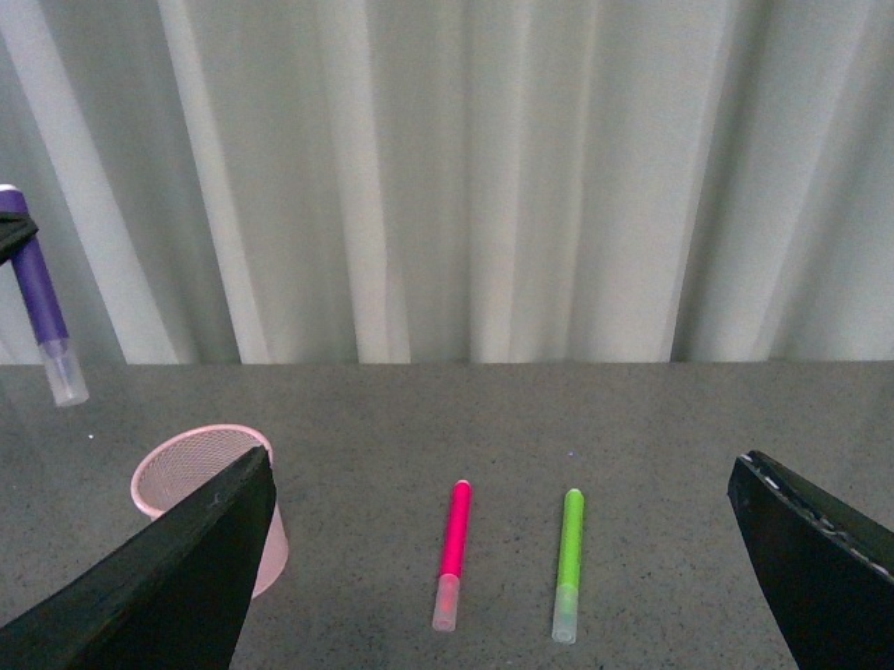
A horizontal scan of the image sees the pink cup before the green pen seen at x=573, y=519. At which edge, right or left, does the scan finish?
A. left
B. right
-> B. right
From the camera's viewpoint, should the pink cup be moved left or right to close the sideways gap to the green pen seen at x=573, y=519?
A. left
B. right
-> B. right
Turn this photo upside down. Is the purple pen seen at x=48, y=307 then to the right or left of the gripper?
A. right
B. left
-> A. right
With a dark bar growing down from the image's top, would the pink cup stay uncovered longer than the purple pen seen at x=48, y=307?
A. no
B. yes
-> B. yes
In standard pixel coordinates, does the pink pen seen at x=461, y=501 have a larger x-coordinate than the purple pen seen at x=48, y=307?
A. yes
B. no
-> A. yes
